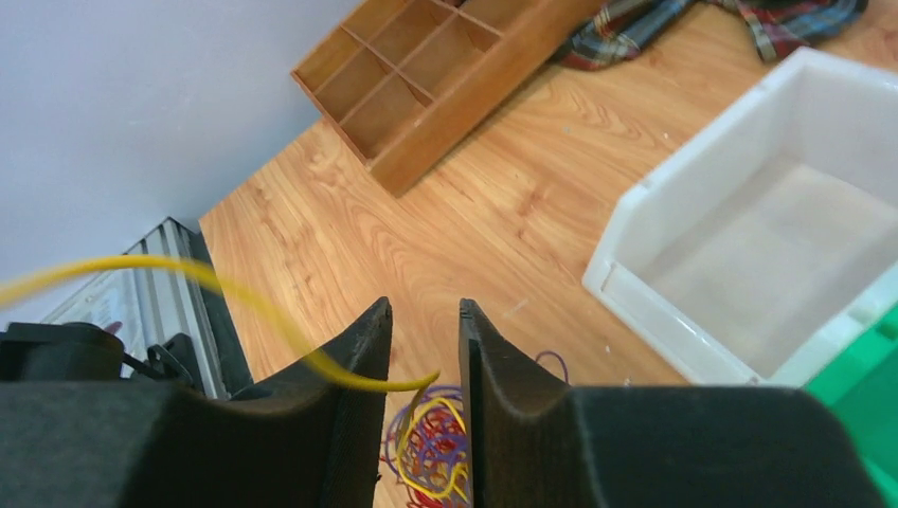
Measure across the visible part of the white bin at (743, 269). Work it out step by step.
True size ≈ 12.6 cm
Edge pixels: (699, 133), (869, 324)
Apparent size = √((869 - 699)² + (324 - 133)²) = 256 px
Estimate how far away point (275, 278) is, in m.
0.458
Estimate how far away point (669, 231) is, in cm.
29.3
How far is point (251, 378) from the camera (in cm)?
40.8
